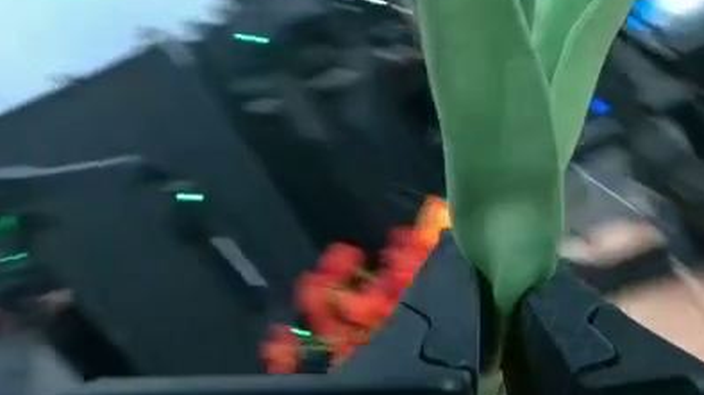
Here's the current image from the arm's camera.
(1) checking depth order, the spot at pixel [663, 138] or the spot at pixel [34, 327] nearer the camera?
Solution: The spot at pixel [663, 138]
(2) Between the spot at pixel [38, 354] and the spot at pixel [93, 149], how much farther out is the latter in millimetres?
Solution: ~1396 mm
(3) How far from the camera would you say the spot at pixel [681, 84] is in millimetres?
Solution: ~1003 mm
(4) Has the spot at pixel [327, 390] got more than 20 mm of space between it and the camera?
Solution: Yep
(5) What is the distance between the camera and the spot at pixel [477, 58] in millimetres?
Solution: ~81 mm
(6) How much is the distance from the spot at pixel [477, 58] to the spot at pixel [663, 138] in millimetres?
Solution: ~662 mm
(7) What distance is there between the spot at pixel [681, 84] and the spot at pixel [327, 390] in millimetres?
Solution: ~1175 mm
